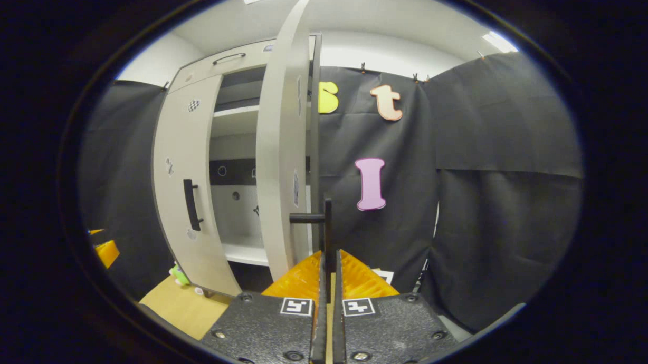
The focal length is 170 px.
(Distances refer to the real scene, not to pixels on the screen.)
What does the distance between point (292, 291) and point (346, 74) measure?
114.3 cm

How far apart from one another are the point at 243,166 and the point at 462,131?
101.6 cm

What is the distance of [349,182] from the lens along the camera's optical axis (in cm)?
86.9

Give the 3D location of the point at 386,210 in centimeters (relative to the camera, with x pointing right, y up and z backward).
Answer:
(33.6, -17.4, -86.8)

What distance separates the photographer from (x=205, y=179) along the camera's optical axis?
13.16 inches

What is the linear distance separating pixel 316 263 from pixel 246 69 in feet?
1.632

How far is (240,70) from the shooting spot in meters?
0.318

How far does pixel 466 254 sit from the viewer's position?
0.552 meters

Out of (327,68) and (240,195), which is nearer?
(240,195)

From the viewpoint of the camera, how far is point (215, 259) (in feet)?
1.189

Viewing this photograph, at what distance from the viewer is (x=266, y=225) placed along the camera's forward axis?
4.12 inches

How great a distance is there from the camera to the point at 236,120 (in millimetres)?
378

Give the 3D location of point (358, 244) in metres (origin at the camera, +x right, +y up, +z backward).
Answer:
(0.192, -0.400, -0.893)

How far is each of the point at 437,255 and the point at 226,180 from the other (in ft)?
3.964

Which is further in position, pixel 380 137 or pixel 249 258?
pixel 380 137

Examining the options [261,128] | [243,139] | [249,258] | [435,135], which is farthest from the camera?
[435,135]

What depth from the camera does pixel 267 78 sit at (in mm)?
93

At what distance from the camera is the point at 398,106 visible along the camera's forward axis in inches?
32.72

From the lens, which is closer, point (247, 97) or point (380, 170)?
point (247, 97)

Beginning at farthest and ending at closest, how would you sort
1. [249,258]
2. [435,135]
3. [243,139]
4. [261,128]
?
[435,135]
[243,139]
[249,258]
[261,128]

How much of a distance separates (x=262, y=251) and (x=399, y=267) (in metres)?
0.892

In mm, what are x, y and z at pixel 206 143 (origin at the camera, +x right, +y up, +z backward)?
(-282, 108, -325)
